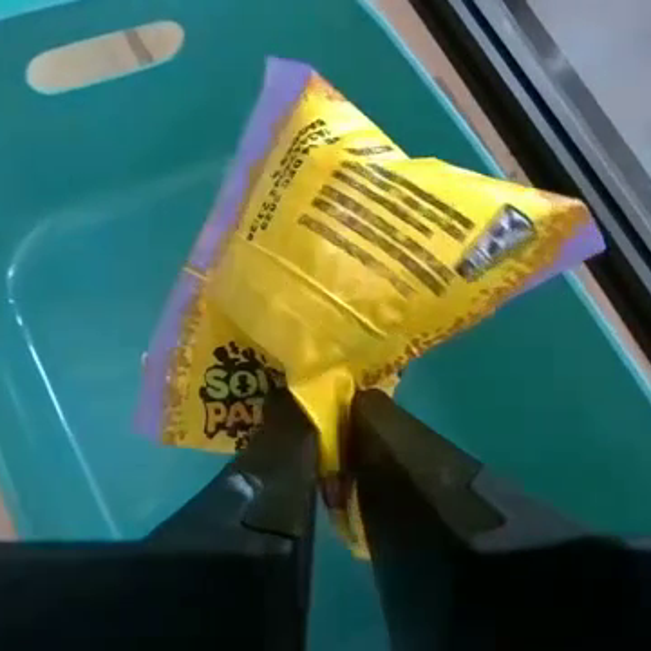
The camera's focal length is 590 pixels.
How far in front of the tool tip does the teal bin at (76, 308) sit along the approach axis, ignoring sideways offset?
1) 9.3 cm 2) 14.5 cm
1
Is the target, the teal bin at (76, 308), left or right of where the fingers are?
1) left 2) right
1
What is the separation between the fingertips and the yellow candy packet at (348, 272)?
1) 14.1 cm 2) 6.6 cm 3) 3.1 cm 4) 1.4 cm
3
